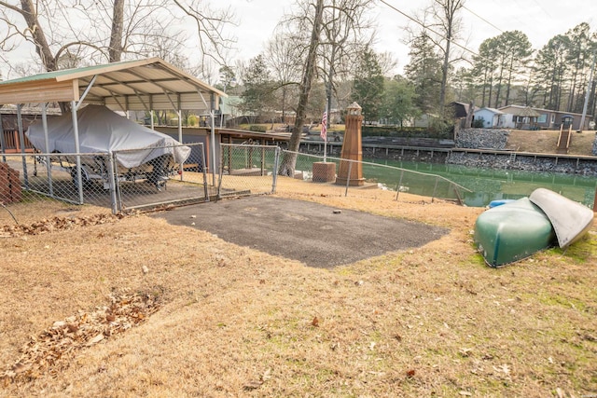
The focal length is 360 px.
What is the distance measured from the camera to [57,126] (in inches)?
401

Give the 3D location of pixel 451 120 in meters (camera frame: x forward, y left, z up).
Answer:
(41.44, -17.80, 9.09)

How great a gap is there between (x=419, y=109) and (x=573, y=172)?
17.8 metres

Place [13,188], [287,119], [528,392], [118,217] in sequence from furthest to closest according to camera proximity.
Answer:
[287,119] → [13,188] → [118,217] → [528,392]

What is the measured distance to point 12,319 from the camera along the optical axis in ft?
10.9

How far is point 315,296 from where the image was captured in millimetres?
3691

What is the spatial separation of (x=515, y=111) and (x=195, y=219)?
5278 centimetres

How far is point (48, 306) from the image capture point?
11.7 ft

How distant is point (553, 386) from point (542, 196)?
13.8 feet

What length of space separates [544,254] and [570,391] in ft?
9.38

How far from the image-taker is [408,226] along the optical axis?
22.2 feet

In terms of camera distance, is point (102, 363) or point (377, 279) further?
point (377, 279)

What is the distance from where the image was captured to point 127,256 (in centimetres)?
471

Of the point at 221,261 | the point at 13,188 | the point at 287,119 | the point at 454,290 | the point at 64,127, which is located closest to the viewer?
the point at 454,290

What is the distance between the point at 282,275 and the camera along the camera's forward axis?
429cm

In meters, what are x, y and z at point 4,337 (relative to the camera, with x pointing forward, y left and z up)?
(3.09, 2.55, -1.20)

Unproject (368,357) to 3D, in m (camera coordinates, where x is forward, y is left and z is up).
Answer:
(2.74, -0.54, -1.22)

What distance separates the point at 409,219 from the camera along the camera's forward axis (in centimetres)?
727

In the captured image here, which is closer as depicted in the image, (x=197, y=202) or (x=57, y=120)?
(x=197, y=202)

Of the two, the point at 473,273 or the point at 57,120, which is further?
the point at 57,120

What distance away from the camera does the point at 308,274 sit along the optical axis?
4.30 meters

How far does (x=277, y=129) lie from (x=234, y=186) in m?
40.3

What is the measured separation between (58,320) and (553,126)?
192 ft
